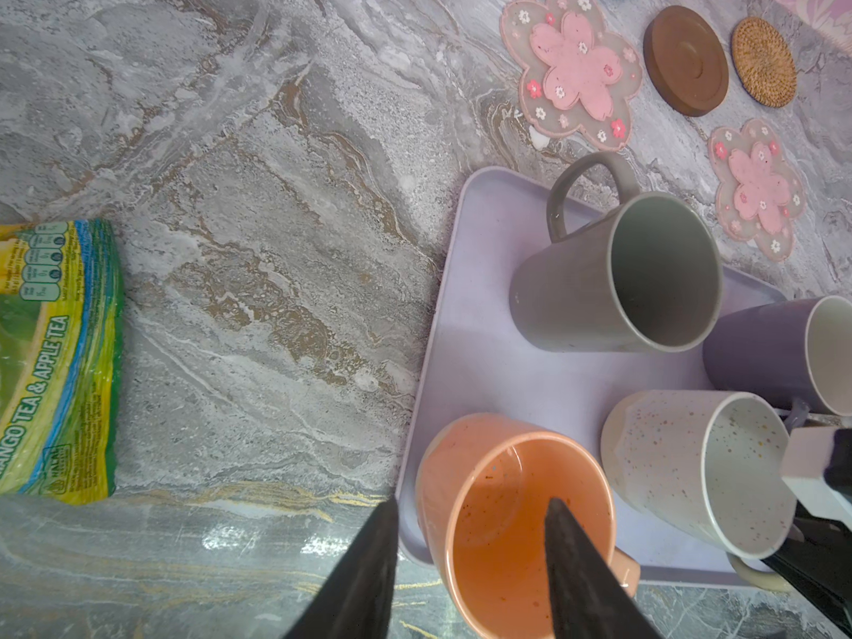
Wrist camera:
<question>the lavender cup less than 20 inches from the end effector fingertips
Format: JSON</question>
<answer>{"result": true}</answer>
